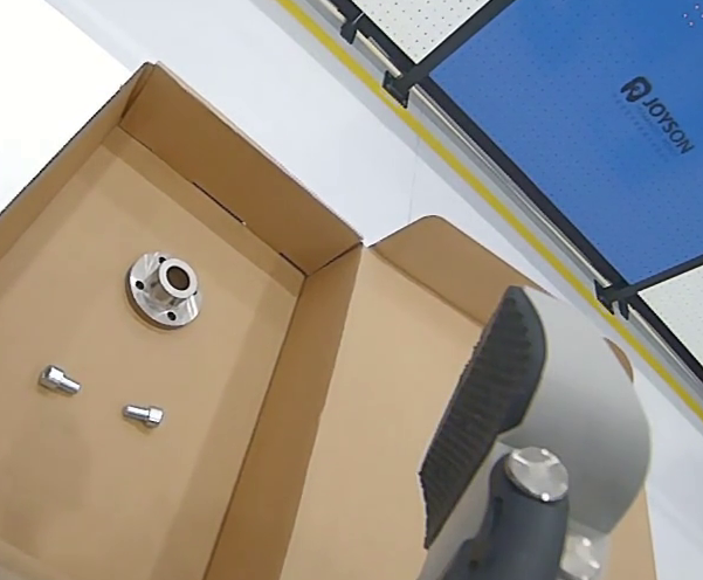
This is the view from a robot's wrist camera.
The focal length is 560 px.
the spot at [147, 158] distance from viewpoint ... 15.4 inches
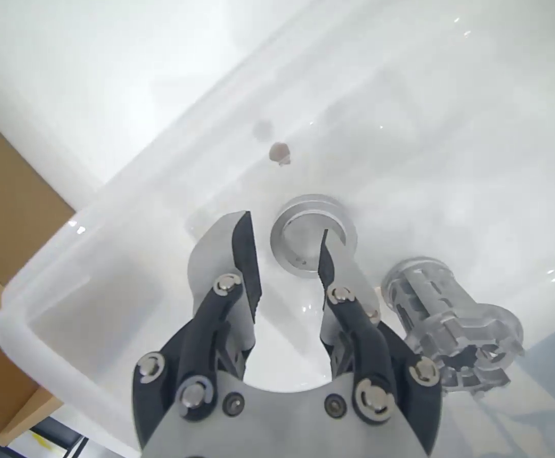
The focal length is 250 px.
the spot at [226, 399] distance from viewpoint ... 2.4 inches
